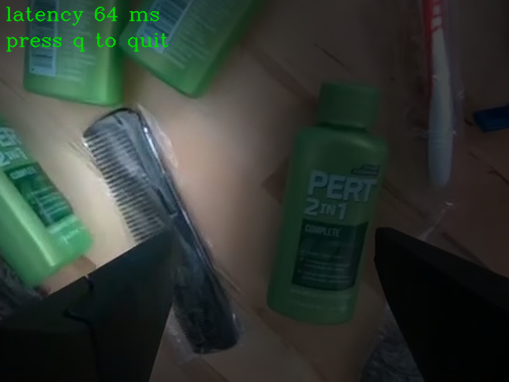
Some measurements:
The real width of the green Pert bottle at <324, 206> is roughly 35 millimetres.
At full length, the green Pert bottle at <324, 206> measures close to 97 millimetres.
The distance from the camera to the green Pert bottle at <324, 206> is 141 millimetres.
